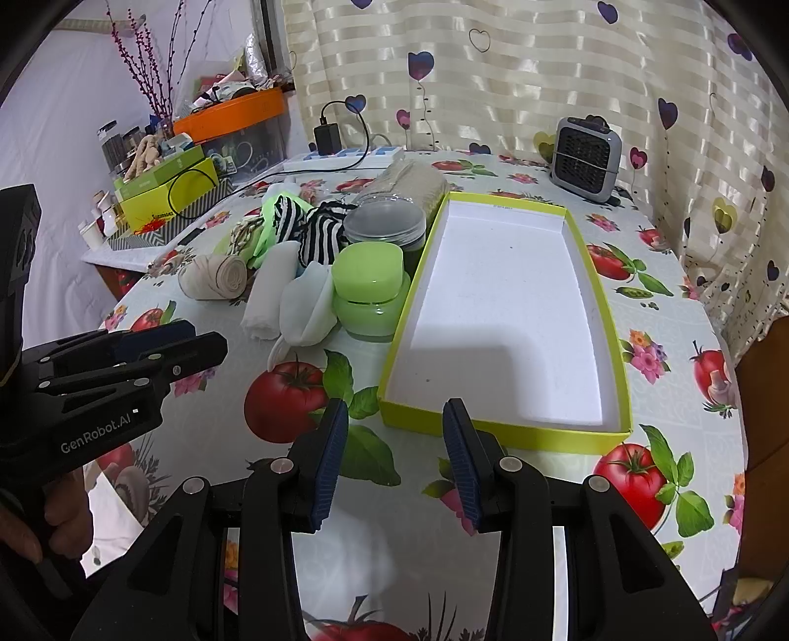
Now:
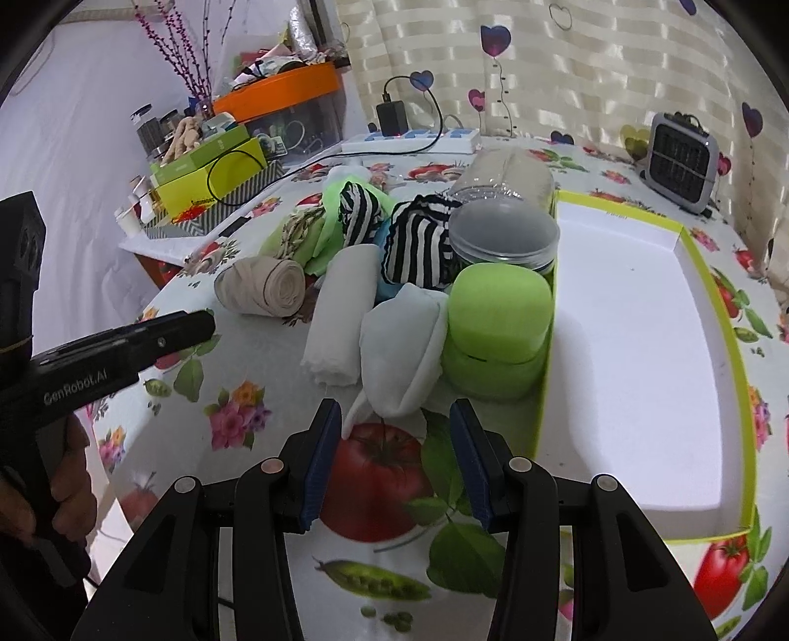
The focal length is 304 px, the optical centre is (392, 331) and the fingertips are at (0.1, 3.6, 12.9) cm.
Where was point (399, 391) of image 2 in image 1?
[301, 326]
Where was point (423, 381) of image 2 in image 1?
[317, 319]
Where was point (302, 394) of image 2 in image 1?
[242, 349]
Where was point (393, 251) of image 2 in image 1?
[307, 243]
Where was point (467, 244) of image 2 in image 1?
[356, 233]
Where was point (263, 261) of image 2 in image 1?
[215, 257]
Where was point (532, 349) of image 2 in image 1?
[387, 292]
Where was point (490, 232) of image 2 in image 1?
[373, 223]
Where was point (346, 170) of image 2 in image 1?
[281, 187]
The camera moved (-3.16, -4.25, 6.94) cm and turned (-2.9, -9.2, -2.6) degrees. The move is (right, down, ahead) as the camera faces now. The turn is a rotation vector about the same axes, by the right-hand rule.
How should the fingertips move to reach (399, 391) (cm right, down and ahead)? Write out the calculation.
Match in image 1: (301, 326)
Lens distortion: small
Corrected for the turn = (301, 326) rotated by (2.9, 9.2, 2.6) degrees = (353, 308)
Parallax in y = 308 - 391 = -83 px
Pixels from centre = 308 - 331 = -23 px
Depth = (focal length * move down - pixels from centre * move ahead) / parallax = (304 * (-4.25) - (-23) * 6.94) / (-83) = (-1292 - (-159.62)) / (-83) = -1132.38 / (-83) = 13.6 cm
Right of the camera = (x - centre x) * depth / focal length = (399 - 392) * 13.6 / 304 = 0.3 cm
Down from the camera = (y - centre y) * depth / focal length = (391 - 331) * 13.6 / 304 = 2.7 cm
Offset = (right, down, depth) - fingertips = (0.3, 2.7, 13.6) - (0.1, 3.6, 12.9) = (0.2, -0.9, 0.7) cm
Between the fingers? maybe
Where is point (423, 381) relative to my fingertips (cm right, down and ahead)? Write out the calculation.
Match in image 1: (317, 319)
Lens distortion: small
Corrected for the turn = (317, 319) rotated by (2.9, 9.2, 2.6) degrees = (368, 302)
Parallax in y = 302 - 381 = -79 px
Pixels from centre = 302 - 331 = -29 px
Depth = (focal length * move down - pixels from centre * move ahead) / parallax = (304 * (-4.25) - (-29) * 6.94) / (-79) = (-1292 - (-201.26)) / (-79) = -1090.74 / (-79) = 13.8 cm
Right of the camera = (x - centre x) * depth / focal length = (423 - 392) * 13.8 / 304 = 1.4 cm
Down from the camera = (y - centre y) * depth / focal length = (381 - 331) * 13.8 / 304 = 2.3 cm
Offset = (right, down, depth) - fingertips = (1.4, 2.3, 13.8) - (0.1, 3.6, 12.9) = (1.3, -1.3, 0.9) cm
Between the fingers? maybe
